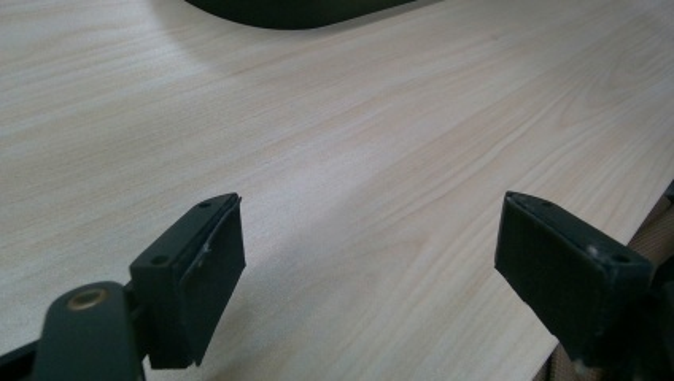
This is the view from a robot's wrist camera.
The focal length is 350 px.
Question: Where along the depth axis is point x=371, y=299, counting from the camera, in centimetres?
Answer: 13.9 cm

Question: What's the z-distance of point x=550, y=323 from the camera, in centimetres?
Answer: 7.6 cm

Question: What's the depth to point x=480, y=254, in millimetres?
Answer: 161 mm

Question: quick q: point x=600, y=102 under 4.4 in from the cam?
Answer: no

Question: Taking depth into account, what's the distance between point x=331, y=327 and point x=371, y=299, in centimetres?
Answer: 2.0 cm

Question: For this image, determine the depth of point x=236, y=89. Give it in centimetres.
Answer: 17.0 cm

